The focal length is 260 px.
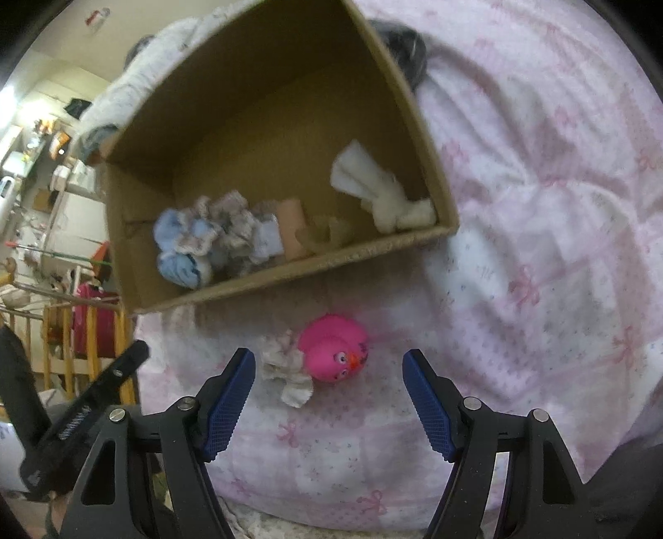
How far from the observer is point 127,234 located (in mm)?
203

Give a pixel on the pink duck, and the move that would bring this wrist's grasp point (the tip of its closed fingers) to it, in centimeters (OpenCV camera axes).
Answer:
[334, 347], offset (0.2, -0.2, 1.2)

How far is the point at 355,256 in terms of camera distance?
100mm

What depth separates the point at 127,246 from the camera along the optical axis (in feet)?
0.661

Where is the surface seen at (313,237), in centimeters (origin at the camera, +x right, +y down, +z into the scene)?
(-1.1, -3.4, 17.1)

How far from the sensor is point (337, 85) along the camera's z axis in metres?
0.169

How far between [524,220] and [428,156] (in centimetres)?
9.0

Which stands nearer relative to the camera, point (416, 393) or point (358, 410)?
point (416, 393)

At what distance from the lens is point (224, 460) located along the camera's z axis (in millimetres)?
187

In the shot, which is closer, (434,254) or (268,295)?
(434,254)

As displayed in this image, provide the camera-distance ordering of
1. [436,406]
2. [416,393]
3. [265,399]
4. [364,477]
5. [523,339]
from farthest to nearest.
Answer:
[265,399]
[364,477]
[523,339]
[416,393]
[436,406]

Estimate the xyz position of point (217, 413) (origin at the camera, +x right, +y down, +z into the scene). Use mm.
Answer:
(-38, 43, 73)

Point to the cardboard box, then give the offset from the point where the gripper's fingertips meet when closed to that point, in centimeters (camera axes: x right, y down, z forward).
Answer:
(315, 265), offset (-0.7, -4.5, -2.2)

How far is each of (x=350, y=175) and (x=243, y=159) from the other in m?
0.127

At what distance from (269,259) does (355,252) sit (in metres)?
0.134

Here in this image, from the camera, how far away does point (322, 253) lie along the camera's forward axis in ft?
0.555

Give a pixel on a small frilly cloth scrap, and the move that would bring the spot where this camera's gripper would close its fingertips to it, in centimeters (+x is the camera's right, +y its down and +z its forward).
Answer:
(287,369), offset (-2.8, 1.7, 2.9)

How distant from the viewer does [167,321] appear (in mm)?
270

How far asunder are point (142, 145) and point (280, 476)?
13.62 inches

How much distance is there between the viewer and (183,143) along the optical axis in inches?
8.84
